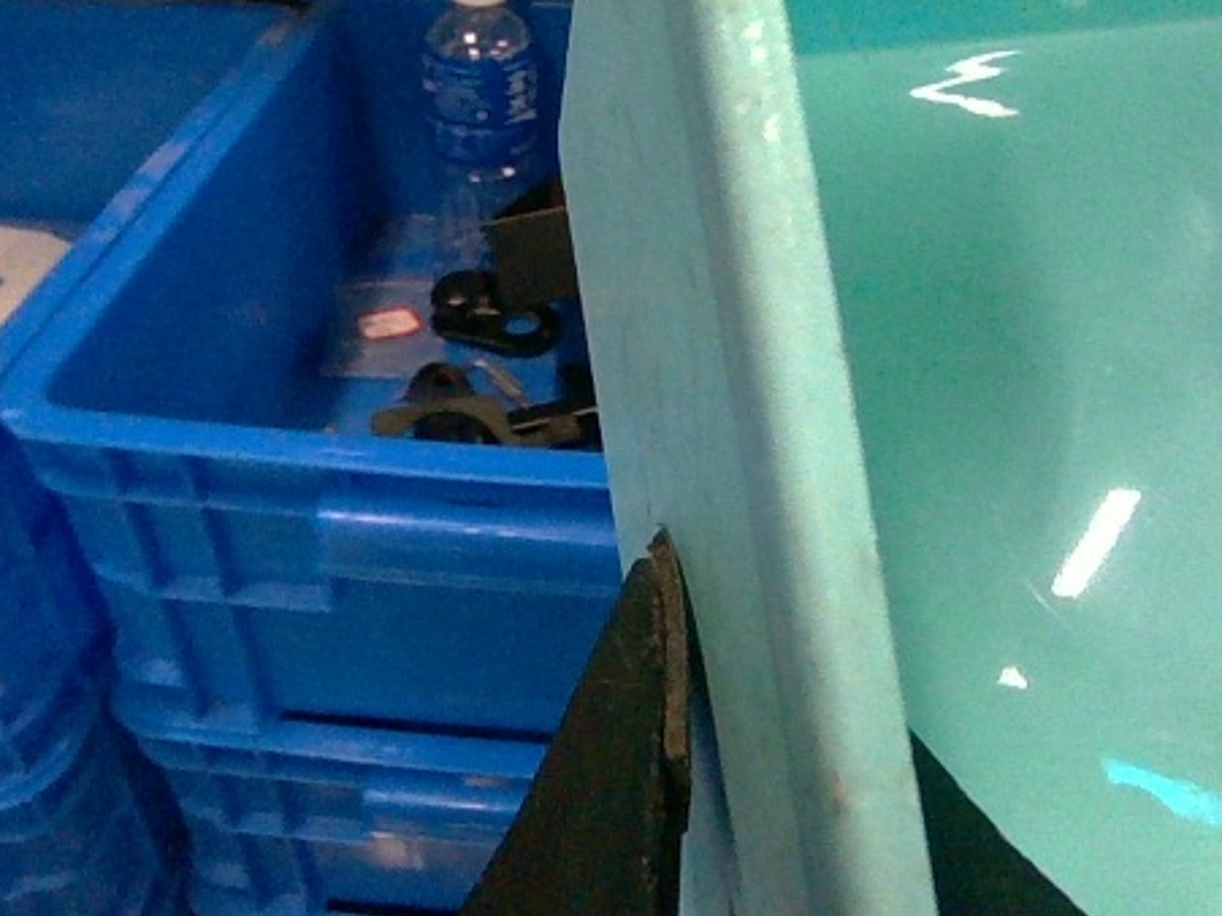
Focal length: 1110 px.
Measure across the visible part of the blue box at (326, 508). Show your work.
Real size ≈ 26.8 cm
Edges: (199, 145), (402, 723)
Apparent size = √((402 − 199)² + (723 − 145)²) = 613 px
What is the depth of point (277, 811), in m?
0.45
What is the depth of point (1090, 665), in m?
0.15
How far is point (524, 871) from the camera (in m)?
0.07
